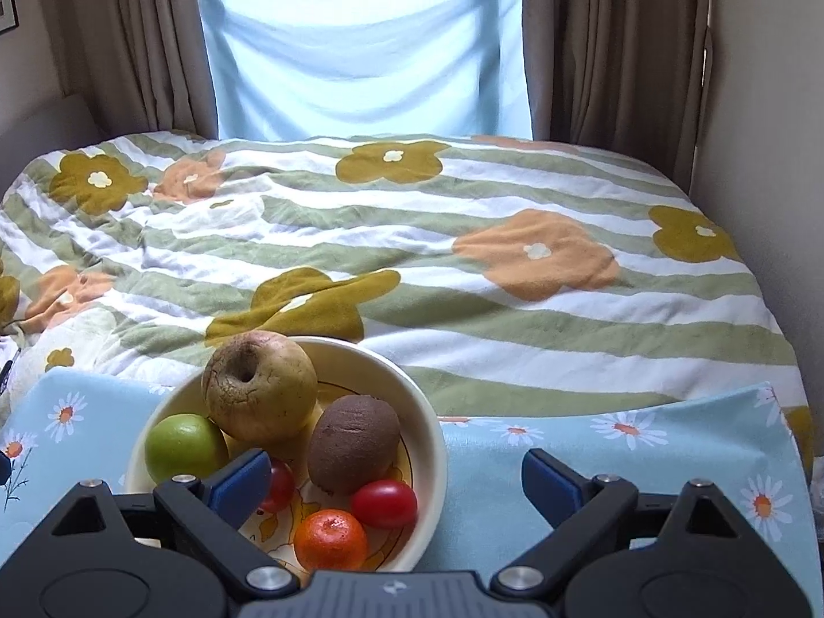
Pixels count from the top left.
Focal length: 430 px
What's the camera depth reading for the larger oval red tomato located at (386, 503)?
roughly 0.212 m

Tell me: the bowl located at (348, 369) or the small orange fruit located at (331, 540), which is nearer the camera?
the small orange fruit

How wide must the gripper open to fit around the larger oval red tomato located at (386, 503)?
roughly 0.035 m

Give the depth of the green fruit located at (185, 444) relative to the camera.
roughly 0.223 m

